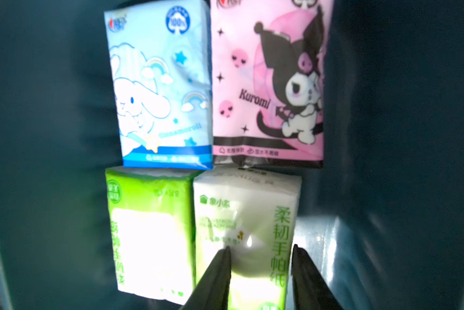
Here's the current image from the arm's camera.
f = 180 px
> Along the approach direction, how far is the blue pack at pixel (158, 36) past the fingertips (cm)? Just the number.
3
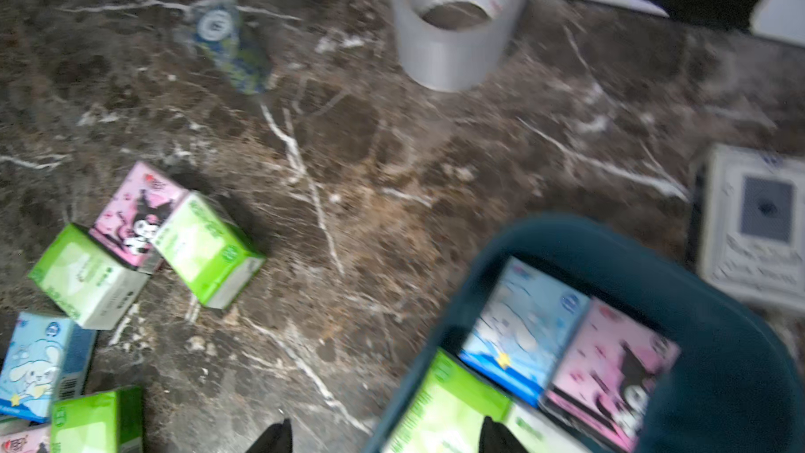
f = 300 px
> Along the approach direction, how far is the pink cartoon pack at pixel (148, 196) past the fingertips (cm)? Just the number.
17
